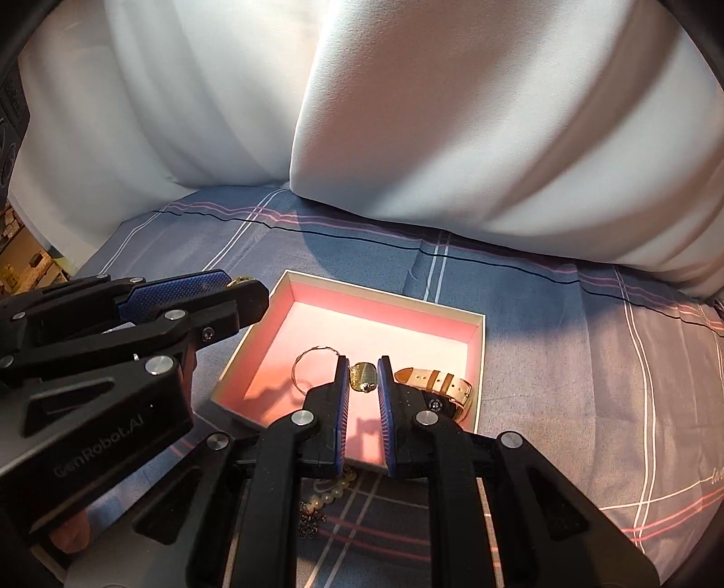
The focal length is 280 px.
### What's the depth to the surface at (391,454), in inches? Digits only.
2.7

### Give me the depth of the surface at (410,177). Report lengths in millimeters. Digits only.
248

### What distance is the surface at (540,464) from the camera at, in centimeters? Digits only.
5.3

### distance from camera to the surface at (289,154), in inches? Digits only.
15.7

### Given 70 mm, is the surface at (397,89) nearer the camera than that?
no

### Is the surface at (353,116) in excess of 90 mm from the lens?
yes

